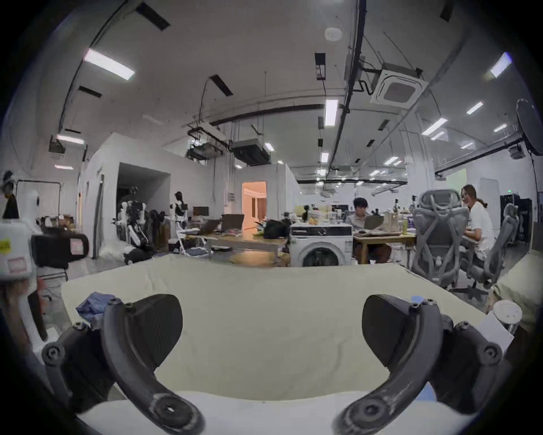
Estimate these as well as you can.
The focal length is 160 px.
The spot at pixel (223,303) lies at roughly 0.61 m from the camera.
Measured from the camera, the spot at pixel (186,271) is 0.95 m away.
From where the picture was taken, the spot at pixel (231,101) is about 4.96 m away.
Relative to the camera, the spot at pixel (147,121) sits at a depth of 4.86 m.
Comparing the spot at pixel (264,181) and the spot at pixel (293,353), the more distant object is the spot at pixel (264,181).
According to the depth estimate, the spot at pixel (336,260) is 1.42 m from the camera.
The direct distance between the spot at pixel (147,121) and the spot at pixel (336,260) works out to 8.37 m.
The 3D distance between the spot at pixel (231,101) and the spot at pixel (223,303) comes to 6.61 m.
